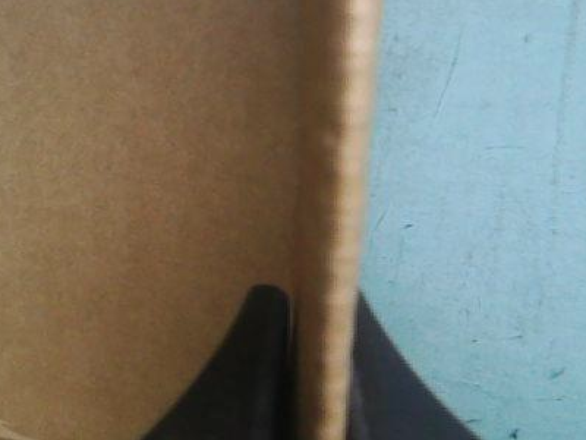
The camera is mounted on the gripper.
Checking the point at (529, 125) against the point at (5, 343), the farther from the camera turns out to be the point at (529, 125).
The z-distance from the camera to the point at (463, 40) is 342 mm.
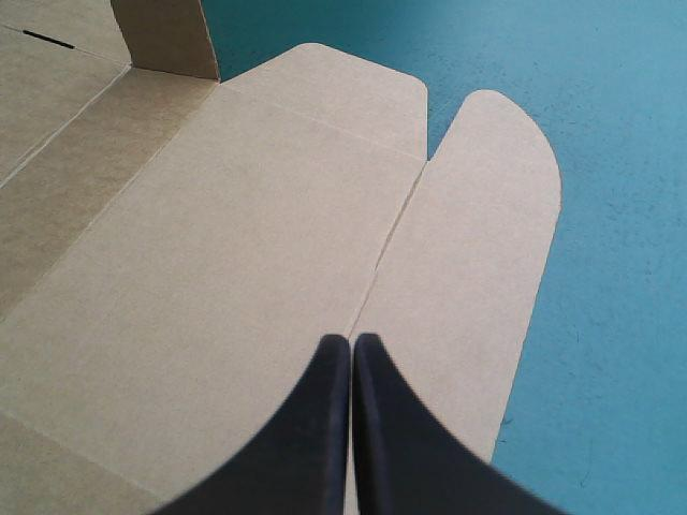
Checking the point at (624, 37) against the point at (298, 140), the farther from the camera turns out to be the point at (624, 37).
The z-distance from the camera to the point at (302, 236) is 361 mm.
